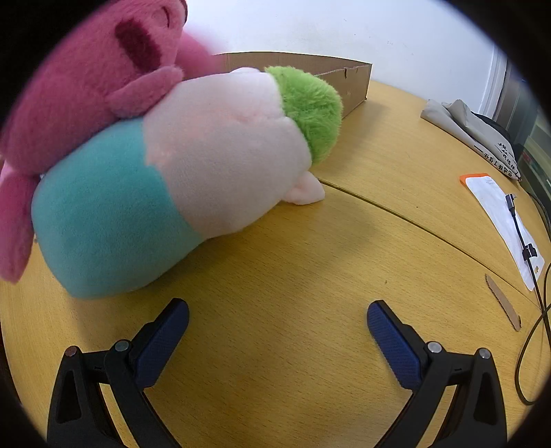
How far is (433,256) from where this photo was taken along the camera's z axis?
0.135 metres

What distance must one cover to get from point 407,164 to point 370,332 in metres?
0.203

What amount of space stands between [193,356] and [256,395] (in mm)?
40

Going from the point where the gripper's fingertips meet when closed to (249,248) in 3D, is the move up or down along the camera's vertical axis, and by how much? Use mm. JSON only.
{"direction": "up", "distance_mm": 30}

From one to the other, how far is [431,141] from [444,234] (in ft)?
0.750

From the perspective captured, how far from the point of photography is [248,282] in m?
0.126

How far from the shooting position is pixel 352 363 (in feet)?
0.315

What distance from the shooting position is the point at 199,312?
114mm

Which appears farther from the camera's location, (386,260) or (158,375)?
(386,260)

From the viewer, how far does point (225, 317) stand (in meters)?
0.112

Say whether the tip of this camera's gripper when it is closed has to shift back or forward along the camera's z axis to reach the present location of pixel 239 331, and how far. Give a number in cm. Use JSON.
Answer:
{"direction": "back", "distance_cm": 2.1}

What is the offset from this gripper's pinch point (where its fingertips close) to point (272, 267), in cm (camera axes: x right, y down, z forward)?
(-0.4, -1.8, 0.3)

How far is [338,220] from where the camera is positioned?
6.07 inches

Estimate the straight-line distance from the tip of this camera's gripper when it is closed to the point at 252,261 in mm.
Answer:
28

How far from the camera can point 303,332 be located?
0.108m

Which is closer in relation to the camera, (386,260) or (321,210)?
(386,260)

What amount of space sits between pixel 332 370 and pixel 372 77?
934 millimetres

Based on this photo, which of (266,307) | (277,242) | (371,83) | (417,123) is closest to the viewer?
(266,307)

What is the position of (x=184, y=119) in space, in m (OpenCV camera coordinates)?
(-0.032, -0.042, 0.060)

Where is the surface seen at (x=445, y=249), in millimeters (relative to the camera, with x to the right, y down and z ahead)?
(143, 9, 138)

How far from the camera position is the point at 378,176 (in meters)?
0.187

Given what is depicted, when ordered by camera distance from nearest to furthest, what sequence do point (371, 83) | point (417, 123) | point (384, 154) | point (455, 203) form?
point (455, 203), point (384, 154), point (417, 123), point (371, 83)

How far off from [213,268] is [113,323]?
84 mm

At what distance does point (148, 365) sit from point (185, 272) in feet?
0.246

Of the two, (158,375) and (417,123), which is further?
(417,123)

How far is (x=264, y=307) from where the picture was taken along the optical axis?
116 millimetres

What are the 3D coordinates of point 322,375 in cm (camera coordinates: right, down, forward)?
(2.4, 7.2, 9.3)
